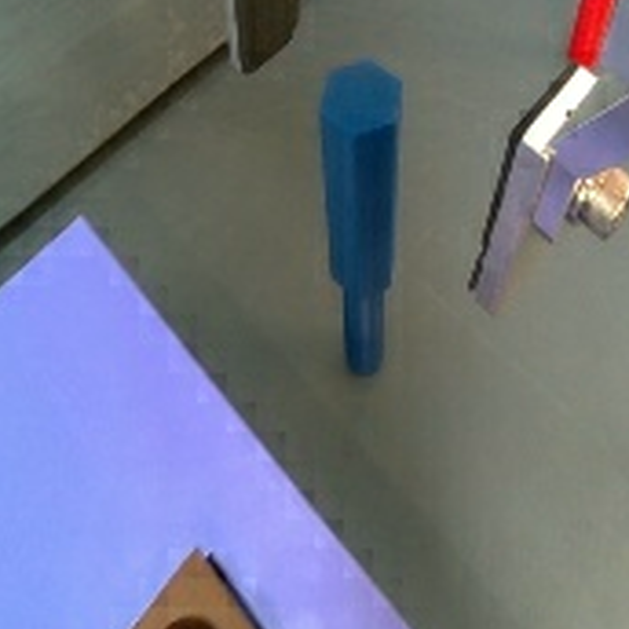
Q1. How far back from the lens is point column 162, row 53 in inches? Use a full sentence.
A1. Point column 162, row 53 is at a depth of 11.5 in.

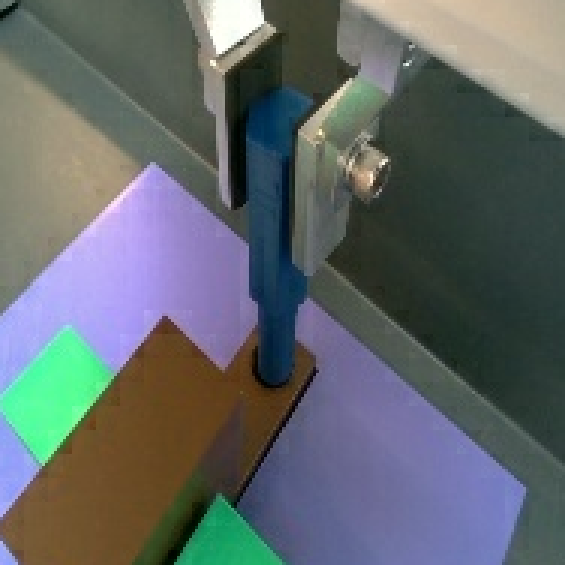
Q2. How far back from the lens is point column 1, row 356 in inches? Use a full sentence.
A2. Point column 1, row 356 is at a depth of 8.2 in.

